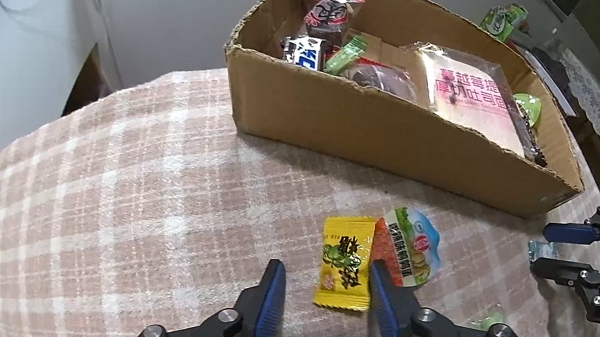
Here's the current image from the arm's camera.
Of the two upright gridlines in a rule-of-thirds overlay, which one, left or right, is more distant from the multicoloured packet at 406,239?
left
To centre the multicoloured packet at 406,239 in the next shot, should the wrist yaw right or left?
right
